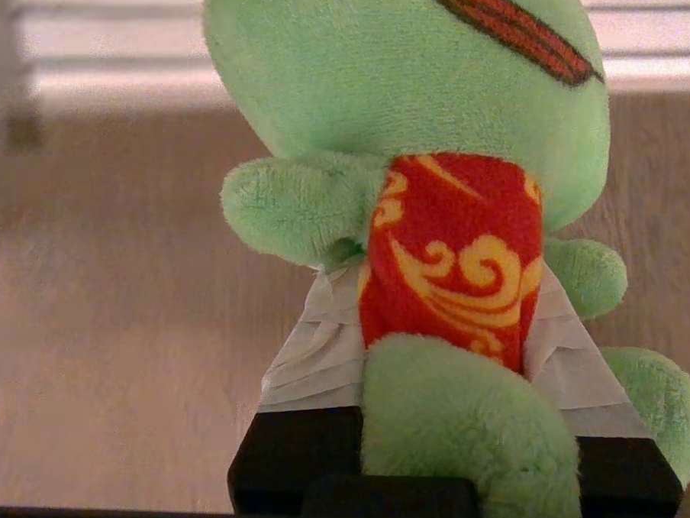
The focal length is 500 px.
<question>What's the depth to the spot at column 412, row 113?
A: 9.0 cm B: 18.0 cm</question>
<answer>A</answer>
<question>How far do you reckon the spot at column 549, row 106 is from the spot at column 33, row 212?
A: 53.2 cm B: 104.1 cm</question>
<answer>A</answer>
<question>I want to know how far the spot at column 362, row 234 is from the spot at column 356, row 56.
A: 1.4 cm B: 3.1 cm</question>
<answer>B</answer>
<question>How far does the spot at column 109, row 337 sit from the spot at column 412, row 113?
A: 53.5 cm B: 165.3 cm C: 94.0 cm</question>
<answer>A</answer>
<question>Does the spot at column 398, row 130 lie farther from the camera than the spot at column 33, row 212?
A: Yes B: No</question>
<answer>B</answer>
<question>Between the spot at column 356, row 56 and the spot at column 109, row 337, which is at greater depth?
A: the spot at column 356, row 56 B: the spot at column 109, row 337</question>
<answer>B</answer>
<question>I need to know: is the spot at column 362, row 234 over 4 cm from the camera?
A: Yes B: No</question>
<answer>A</answer>
